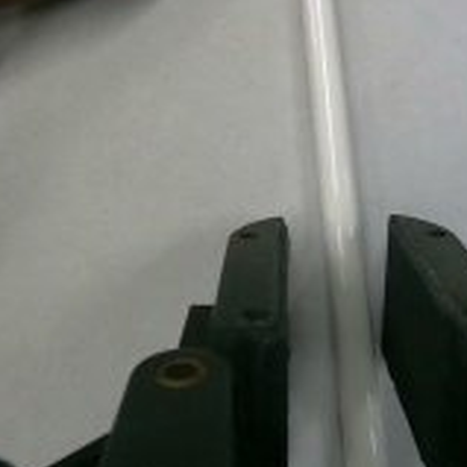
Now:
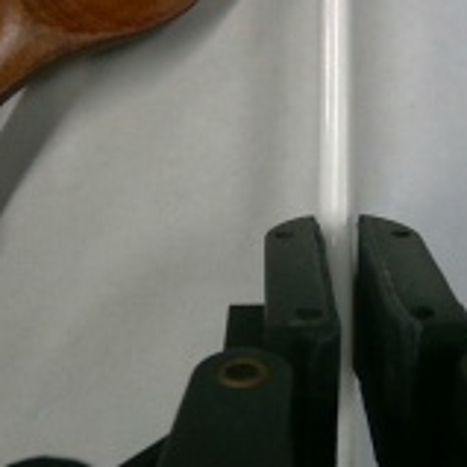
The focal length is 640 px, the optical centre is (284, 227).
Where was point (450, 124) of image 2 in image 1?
[435, 110]
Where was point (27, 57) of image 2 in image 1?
out of view
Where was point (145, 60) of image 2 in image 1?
[88, 17]
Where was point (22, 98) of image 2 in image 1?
out of view
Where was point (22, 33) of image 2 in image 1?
out of view
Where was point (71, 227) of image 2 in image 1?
out of view
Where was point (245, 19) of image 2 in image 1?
out of view
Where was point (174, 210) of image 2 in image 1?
[112, 191]
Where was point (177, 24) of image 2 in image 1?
out of view
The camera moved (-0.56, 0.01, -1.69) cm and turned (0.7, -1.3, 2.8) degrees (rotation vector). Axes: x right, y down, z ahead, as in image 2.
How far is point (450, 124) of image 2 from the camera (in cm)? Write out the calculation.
Match in image 1: (435, 110)
Lens distortion: small
Without the rotation = (435, 110) rotated by (-0.7, 1.3, -2.8) degrees = (444, 110)
Shift in y = 110 - 124 = -14 px
Pixels from centre = 110 - 227 = -117 px
Depth = (focal length * move down - pixels from centre * move ahead) / shift = (640 * 0.01 - (-117) * (-1.69)) / (-14) = (6.4 - 197.73) / (-14) = -191.33 / (-14) = 13.7 cm
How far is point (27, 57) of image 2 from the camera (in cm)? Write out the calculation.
Match in image 1: out of view, so can't triangulate
Depth ~ 11.4 cm
